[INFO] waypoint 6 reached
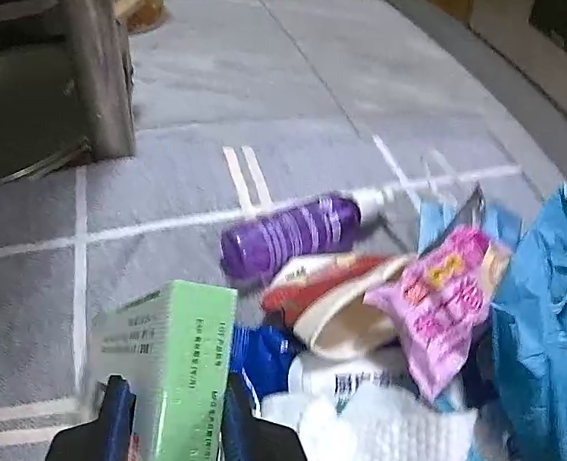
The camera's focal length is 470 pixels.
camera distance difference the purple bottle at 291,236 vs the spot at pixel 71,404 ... 0.067 m
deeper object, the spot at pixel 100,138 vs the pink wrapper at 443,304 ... the spot at pixel 100,138
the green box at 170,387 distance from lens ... 0.105 m
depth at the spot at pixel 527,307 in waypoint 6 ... 0.188 m
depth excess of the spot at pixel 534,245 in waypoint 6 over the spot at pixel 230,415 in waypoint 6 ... 0.104 m
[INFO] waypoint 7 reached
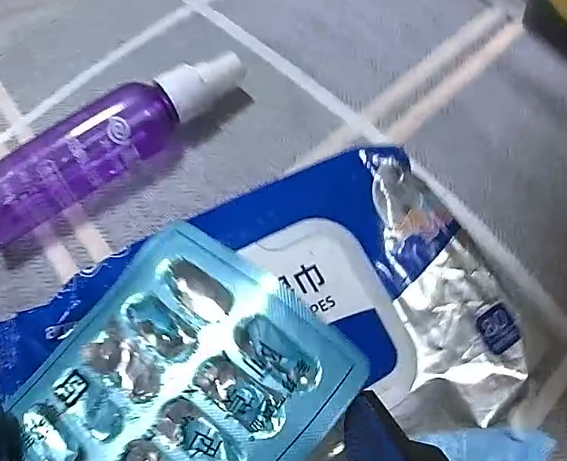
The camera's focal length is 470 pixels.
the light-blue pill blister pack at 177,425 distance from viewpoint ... 0.098 m
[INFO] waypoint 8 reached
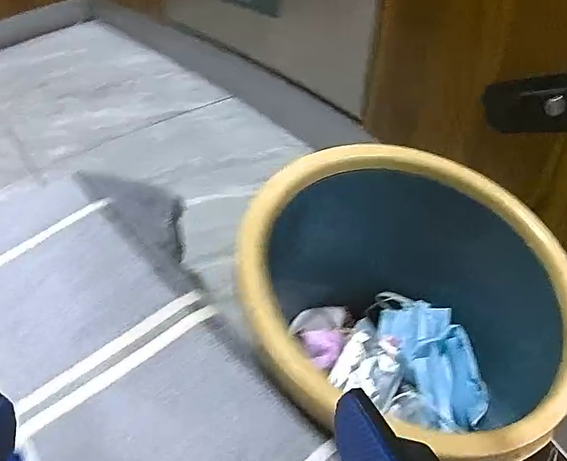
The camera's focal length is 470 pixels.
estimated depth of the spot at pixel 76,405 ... 0.228 m
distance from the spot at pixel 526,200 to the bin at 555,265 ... 0.257 m
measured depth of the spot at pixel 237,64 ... 0.907 m
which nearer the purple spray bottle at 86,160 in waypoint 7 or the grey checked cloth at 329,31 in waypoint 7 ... the purple spray bottle
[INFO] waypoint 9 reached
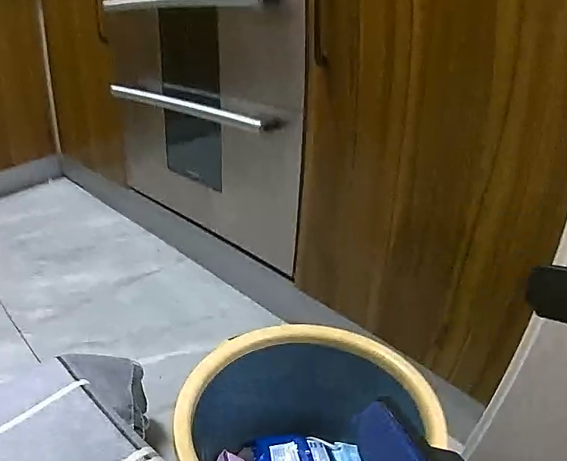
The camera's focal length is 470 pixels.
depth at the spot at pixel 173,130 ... 0.986 m
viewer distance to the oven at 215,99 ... 0.855 m
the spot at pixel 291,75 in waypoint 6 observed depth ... 0.961 m
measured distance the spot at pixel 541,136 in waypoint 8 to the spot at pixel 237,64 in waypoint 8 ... 0.613 m
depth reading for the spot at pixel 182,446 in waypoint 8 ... 0.220 m
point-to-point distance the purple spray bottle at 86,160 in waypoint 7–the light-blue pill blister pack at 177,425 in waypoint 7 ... 0.106 m
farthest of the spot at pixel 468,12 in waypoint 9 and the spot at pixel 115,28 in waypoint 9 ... the spot at pixel 115,28 in waypoint 9
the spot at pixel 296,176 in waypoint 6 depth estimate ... 0.356 m
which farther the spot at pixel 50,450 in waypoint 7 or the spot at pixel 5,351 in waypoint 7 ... the spot at pixel 5,351 in waypoint 7
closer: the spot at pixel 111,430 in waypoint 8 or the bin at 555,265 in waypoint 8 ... the spot at pixel 111,430 in waypoint 8
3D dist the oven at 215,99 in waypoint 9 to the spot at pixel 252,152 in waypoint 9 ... 0.126 m
